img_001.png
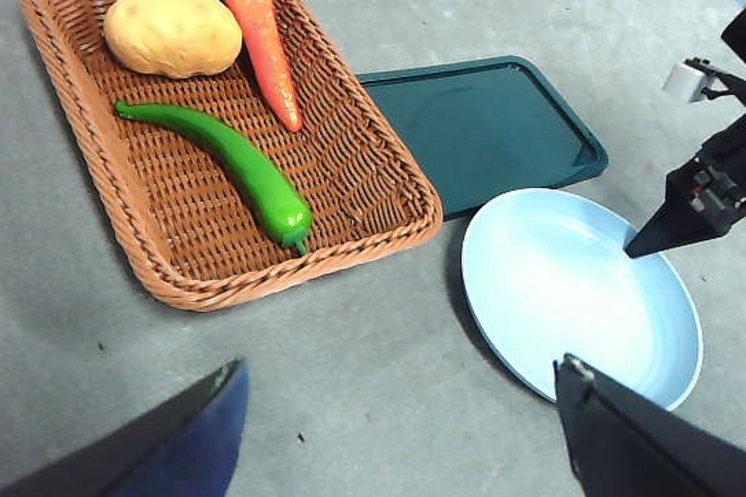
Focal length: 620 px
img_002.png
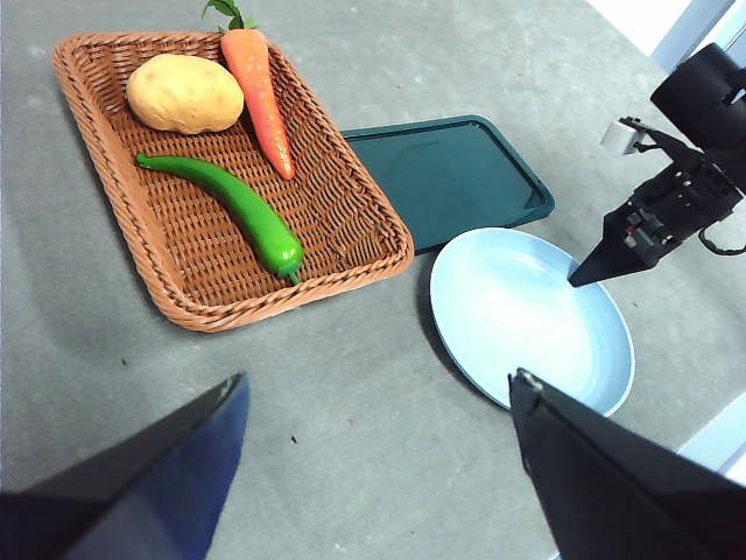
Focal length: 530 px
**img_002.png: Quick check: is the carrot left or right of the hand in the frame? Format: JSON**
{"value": "left"}

